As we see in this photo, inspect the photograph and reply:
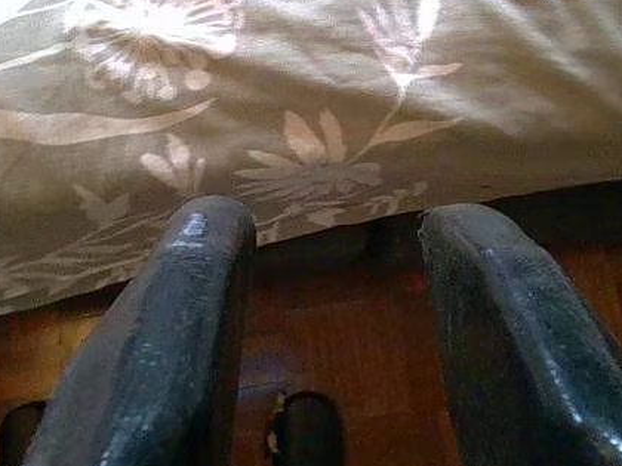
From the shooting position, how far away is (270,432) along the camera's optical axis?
715mm

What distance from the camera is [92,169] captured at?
284 millimetres

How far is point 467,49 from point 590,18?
61mm

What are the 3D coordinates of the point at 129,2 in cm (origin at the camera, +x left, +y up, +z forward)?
(8.5, 10.8, 27.1)

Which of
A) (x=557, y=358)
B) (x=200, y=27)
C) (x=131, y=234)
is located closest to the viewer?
(x=557, y=358)

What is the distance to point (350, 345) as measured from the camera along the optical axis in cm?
72.9

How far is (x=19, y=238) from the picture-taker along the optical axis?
31.2 cm

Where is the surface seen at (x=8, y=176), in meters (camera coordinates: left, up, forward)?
(0.143, 0.027, 0.280)

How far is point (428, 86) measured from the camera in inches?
11.12

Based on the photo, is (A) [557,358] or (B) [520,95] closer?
(A) [557,358]

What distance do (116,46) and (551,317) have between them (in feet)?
0.836

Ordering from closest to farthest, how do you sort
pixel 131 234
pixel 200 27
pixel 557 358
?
pixel 557 358 → pixel 200 27 → pixel 131 234

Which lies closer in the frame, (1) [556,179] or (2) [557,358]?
(2) [557,358]

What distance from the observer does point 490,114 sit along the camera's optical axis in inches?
11.57

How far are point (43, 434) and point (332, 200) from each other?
0.939 ft

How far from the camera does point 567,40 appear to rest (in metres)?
0.280

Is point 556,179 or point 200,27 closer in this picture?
point 200,27

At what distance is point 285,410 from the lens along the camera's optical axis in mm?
713

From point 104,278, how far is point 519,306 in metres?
0.355

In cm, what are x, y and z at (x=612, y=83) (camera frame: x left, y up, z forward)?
(-15.2, 7.5, 29.2)

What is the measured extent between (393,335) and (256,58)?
1.697ft

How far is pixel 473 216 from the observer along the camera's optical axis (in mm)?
92

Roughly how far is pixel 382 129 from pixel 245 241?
0.215 metres
